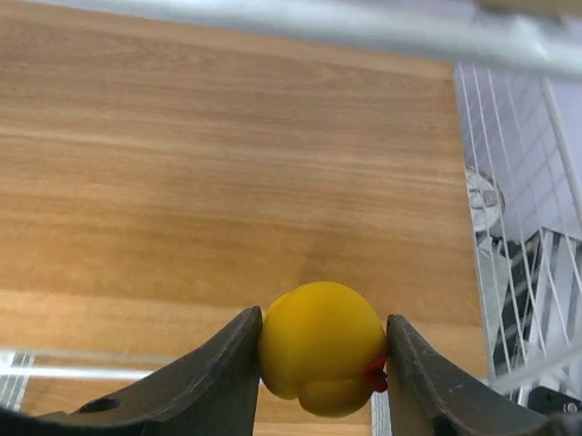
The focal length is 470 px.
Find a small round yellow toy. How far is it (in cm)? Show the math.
Pixel: (321, 342)
Edges: (323, 282), (323, 415)
Span in pixels = 415 - 282 = 133 px
Real span ≈ 4.0 cm
Depth = focal length · real span / span in pixels = 470 · 4.0 / 133 = 14.1 cm
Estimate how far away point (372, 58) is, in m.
0.266
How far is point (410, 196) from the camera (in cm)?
22.6
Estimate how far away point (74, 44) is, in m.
0.238
